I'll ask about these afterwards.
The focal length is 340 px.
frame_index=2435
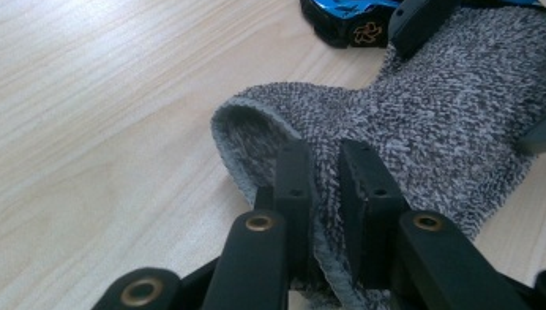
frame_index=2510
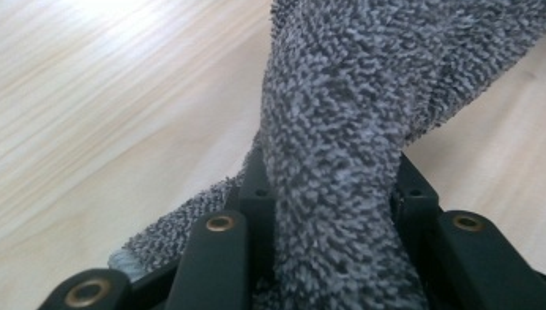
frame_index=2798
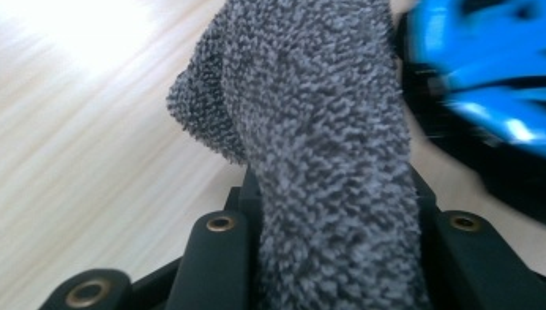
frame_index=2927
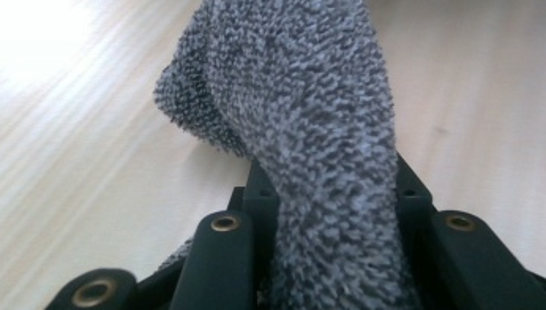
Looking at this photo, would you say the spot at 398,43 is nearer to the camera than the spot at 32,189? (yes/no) no
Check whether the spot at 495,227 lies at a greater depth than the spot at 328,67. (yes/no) yes
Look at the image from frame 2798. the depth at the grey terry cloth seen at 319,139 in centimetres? 6.6
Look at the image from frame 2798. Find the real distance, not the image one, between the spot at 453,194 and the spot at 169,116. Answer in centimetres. 13.6
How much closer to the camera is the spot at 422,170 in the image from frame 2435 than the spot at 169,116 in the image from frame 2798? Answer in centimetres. 7.4
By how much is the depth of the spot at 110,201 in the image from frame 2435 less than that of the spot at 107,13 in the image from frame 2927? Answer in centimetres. 3.5
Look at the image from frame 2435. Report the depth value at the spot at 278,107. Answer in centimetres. 10.4
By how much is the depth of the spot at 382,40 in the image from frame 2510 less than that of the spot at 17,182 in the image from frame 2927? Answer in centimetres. 7.3
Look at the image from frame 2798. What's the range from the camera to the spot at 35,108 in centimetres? 17.3
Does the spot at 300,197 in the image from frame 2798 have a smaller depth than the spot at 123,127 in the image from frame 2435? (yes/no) yes
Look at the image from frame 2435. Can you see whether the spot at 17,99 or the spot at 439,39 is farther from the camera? spot at 17,99
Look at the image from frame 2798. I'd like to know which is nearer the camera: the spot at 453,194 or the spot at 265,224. spot at 265,224
